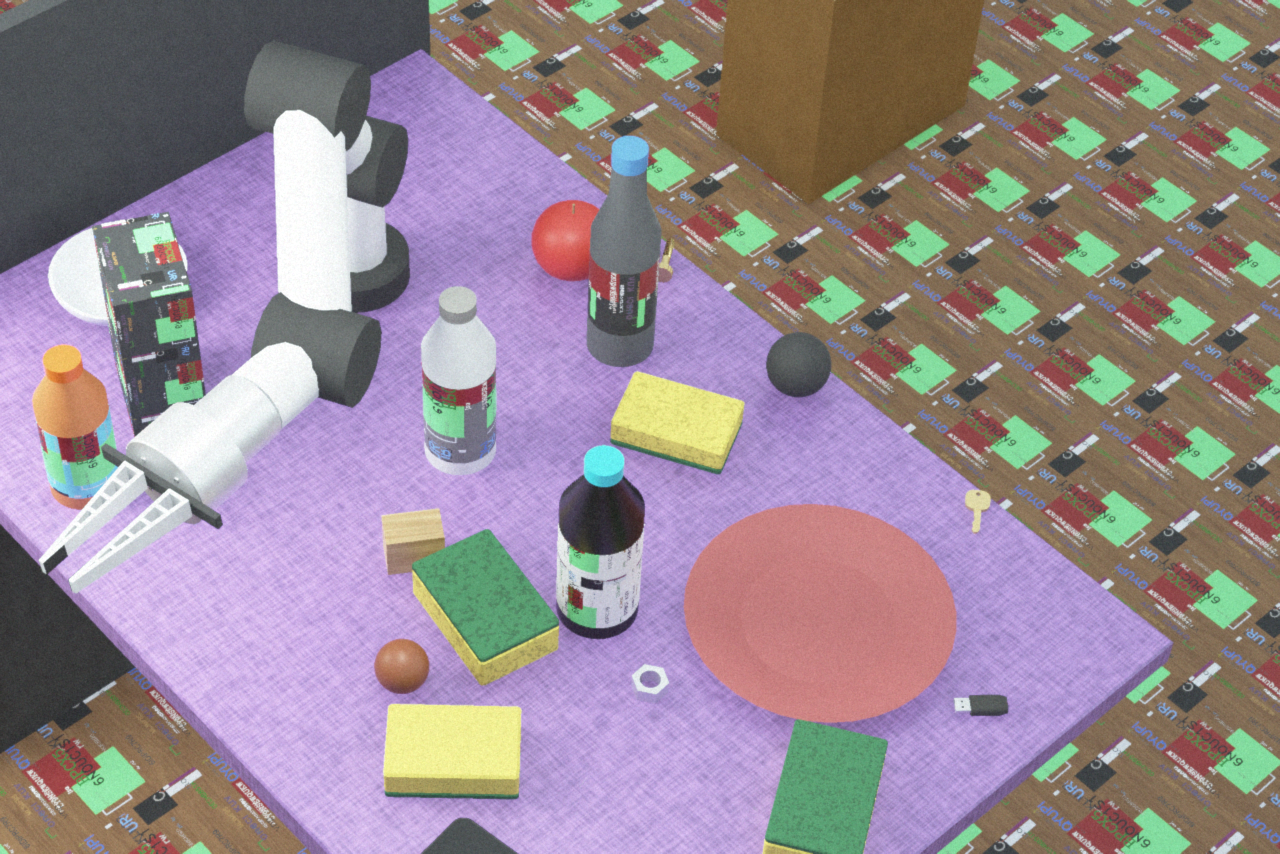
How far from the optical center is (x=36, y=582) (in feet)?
8.339

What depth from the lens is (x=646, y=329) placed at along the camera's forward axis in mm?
2173

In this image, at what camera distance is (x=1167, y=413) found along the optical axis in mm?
3071

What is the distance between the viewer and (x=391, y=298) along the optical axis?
222.6 centimetres

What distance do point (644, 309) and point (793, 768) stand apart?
17.97 inches

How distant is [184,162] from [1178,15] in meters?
1.769

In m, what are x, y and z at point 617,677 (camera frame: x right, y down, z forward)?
(-0.018, 0.198, 1.976)

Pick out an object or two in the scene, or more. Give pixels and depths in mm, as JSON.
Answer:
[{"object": "bottle", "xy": [600, 548], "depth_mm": 1912}, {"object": "plate", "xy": [820, 613], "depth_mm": 2021}]

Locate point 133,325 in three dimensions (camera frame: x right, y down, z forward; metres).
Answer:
(-0.407, -0.082, 2.010)

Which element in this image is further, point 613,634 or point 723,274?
point 723,274

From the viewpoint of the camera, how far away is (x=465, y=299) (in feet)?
6.535

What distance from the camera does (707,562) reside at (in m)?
2.035

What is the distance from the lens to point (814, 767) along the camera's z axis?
1.894m

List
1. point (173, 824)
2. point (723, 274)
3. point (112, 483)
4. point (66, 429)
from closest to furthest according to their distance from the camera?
1. point (112, 483)
2. point (66, 429)
3. point (173, 824)
4. point (723, 274)

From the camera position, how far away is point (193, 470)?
1828 mm

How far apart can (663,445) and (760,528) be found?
0.382ft

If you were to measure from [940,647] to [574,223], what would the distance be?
0.516 metres

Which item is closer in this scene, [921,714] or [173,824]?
[921,714]
